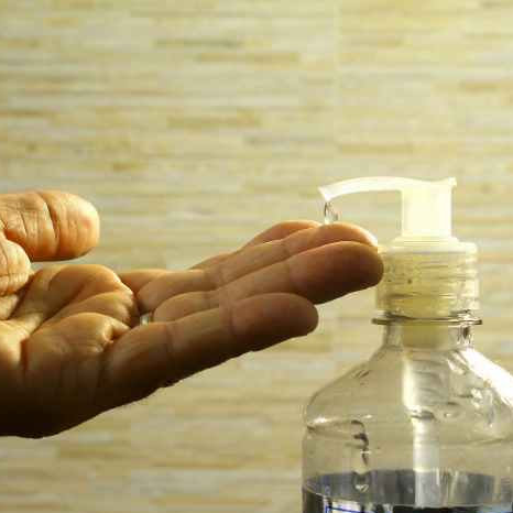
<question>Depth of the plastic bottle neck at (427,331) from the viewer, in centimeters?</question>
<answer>It's roughly 34.1 cm from the lens.</answer>
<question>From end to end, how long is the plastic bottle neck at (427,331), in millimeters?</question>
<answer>About 30 mm.</answer>
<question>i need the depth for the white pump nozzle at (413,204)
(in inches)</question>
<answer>13.0 in or so.</answer>
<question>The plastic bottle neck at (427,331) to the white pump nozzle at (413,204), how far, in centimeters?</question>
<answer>It's about 4.0 cm.</answer>
